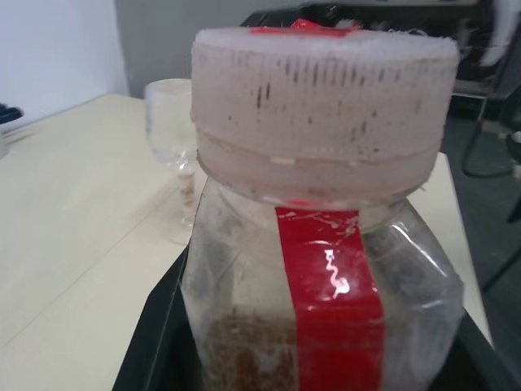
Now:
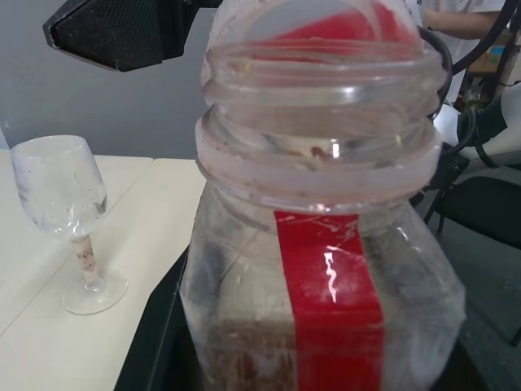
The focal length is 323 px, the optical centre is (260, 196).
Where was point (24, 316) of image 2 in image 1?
[131, 234]
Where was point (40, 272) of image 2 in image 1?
[146, 200]
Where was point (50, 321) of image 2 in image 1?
[152, 243]
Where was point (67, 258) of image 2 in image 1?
[169, 193]
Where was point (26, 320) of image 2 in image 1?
[133, 238]
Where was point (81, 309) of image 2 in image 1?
[178, 239]
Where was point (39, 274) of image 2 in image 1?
[145, 202]
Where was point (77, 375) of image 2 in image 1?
hidden
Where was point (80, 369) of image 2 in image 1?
hidden
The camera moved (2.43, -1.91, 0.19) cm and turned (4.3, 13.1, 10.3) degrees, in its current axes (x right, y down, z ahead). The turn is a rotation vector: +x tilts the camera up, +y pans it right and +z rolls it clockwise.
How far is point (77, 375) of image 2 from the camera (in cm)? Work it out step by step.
Same point in image 1: hidden, so can't triangulate
Depth ≈ 28.1 cm
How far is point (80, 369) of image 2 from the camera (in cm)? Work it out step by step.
Same point in image 1: hidden, so can't triangulate
Depth ≈ 28.6 cm
